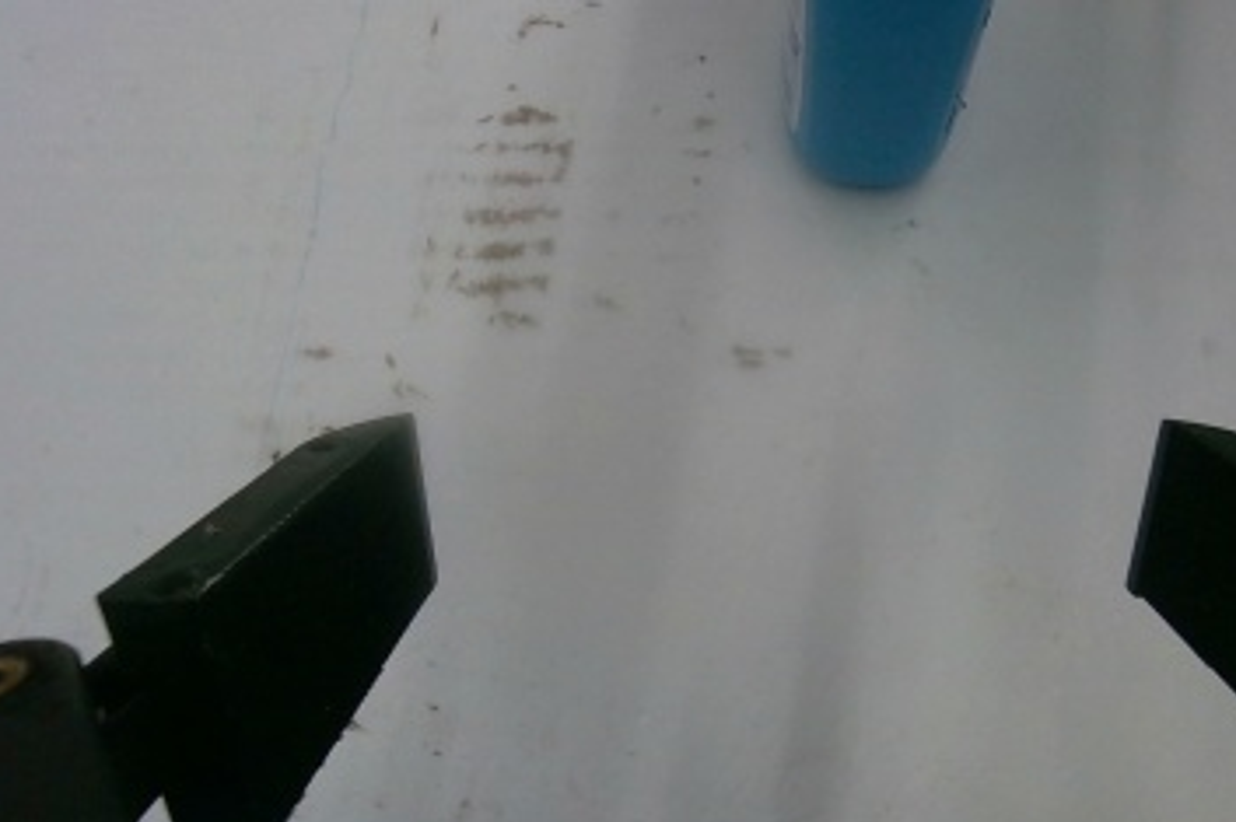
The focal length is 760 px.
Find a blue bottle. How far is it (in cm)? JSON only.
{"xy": [880, 54], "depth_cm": 17.1}
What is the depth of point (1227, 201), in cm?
21.3
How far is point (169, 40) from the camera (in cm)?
25.2
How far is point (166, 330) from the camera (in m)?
0.23
